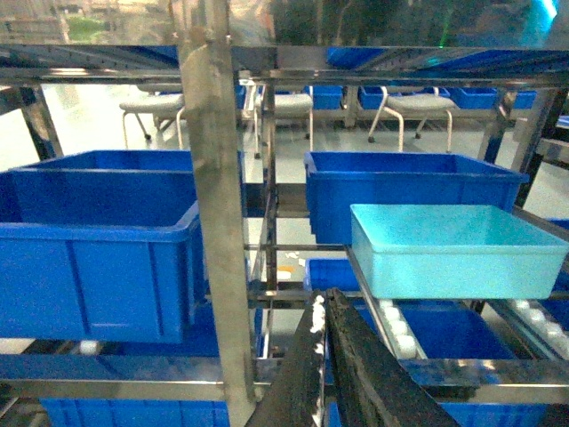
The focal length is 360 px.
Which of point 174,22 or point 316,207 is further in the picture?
point 316,207

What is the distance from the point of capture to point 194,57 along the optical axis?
25.0cm

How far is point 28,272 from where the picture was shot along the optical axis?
0.446 meters

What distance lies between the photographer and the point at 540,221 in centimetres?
85.4

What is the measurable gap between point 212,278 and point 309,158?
0.643 m

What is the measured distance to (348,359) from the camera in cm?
7.9

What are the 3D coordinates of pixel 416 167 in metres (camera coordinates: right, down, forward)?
(0.384, -0.164, 1.095)

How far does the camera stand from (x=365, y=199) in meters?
0.804

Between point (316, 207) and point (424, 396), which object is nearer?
point (424, 396)

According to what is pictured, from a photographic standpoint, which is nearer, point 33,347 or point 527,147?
point 33,347

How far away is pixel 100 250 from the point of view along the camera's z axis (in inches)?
17.03

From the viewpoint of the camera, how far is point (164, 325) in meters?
0.478

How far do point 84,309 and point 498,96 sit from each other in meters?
1.075

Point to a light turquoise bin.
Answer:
(453,251)

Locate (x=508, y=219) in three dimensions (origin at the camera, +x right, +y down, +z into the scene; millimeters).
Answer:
(443, -5, 726)

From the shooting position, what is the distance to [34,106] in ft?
3.329

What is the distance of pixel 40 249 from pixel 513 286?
0.693 metres

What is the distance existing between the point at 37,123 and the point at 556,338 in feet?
4.288
